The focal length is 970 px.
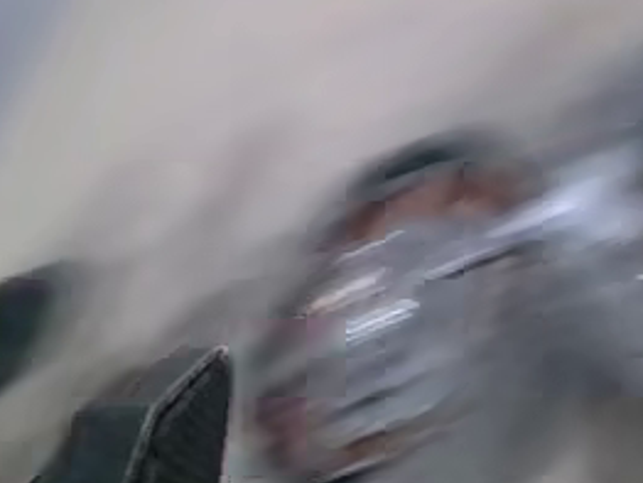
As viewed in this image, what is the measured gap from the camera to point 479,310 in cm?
17.5

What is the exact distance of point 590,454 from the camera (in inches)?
5.90

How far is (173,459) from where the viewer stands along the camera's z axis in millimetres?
79

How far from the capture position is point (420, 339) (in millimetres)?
183

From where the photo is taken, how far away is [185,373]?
8.9cm

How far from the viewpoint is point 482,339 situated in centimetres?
17.2
